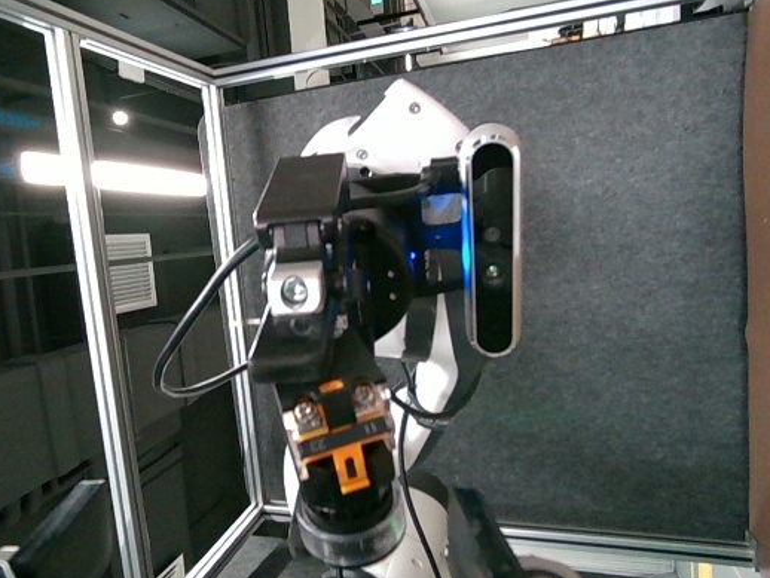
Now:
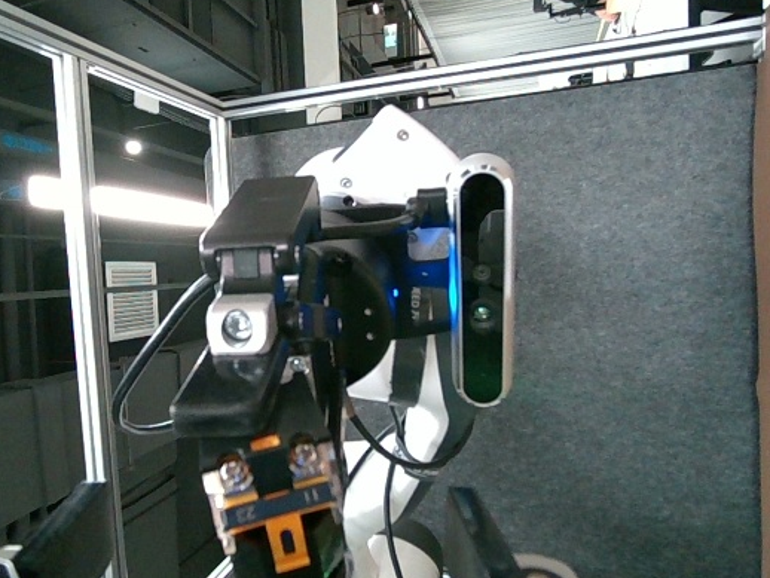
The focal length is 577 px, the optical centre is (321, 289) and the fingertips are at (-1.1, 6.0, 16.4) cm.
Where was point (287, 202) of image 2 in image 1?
[325, 179]
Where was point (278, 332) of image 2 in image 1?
[327, 294]
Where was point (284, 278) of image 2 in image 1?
[326, 247]
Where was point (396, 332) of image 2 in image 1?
[415, 291]
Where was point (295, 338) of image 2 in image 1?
[340, 298]
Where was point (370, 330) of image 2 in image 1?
[393, 291]
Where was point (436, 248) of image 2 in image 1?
[447, 213]
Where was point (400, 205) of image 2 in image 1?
[415, 174]
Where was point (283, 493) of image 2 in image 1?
[347, 427]
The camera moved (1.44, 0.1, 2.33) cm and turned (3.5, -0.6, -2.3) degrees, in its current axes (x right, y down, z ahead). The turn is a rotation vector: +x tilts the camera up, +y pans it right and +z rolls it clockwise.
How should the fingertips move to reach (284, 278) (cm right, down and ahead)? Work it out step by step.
Same point in image 1: (326, 247)
Lens distortion: small
With the camera's turn undone = (326, 247) rotated by (-3.5, 0.6, 2.3) degrees = (333, 283)
Disparity in x = 333 - 284 = 49 px
Pixels from centre = 333 - 321 = 12 px
Depth = (focal length · move right - pixels from centre · move ahead) / disparity = (577 · 1.44 - 12 · 2.33) / 49 = (830.88 - 27.96) / 49 = 802.92 / 49 = 16.4 cm
Right of the camera = (x - centre x) · depth / focal length = (284 - 321) · 16.4 / 577 = -1.1 cm
Down from the camera = (y - centre y) · depth / focal length = (278 - 289) · 16.4 / 577 = -0.3 cm
From the fingertips = (right, down, depth) - fingertips = (-1.1, -0.3, 16.4) - (-1.1, 6.0, 16.4) = (0.0, -6.3, 0.0) cm
If I closed now, would that point be between the fingertips? no
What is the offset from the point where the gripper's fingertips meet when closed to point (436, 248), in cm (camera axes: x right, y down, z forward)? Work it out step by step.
Same point in image 1: (447, 213)
Lens distortion: small
With the camera's turn undone = (447, 213) rotated by (-3.5, 0.6, 2.3) degrees = (455, 254)
Disparity in x = 455 - 436 = 19 px
Pixels from centre = 455 - 321 = 134 px
Depth = (focal length · move right - pixels from centre · move ahead) / disparity = (577 · 1.44 - 134 · 2.33) / 19 = (830.88 - 312.22) / 19 = 518.66 / 19 = 27.3 cm
Right of the camera = (x - centre x) · depth / focal length = (436 - 321) · 27.3 / 577 = 5.4 cm
Down from the camera = (y - centre y) · depth / focal length = (248 - 289) · 27.3 / 577 = -1.9 cm
From the fingertips = (right, down, depth) - fingertips = (5.4, -1.9, 27.3) - (-1.1, 6.0, 16.4) = (6.5, -7.9, 10.9) cm
If I closed now, would that point be between the fingertips? no
